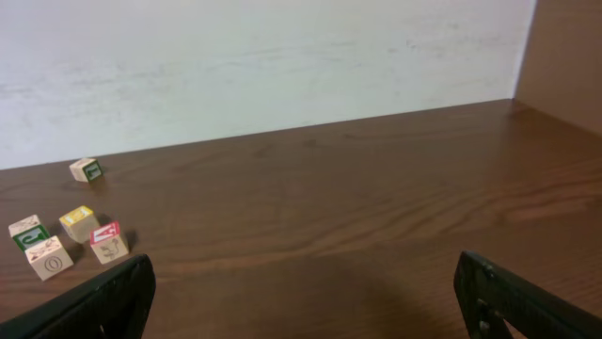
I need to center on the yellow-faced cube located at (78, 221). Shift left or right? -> Easy: left.
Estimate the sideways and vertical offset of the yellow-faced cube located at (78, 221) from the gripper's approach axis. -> Shift 10.5 in left and 5.4 in down.
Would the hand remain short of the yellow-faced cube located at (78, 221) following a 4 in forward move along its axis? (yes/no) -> Yes
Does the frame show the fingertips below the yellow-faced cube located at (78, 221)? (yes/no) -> Yes.
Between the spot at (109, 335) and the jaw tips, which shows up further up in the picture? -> The jaw tips are further up in the picture.
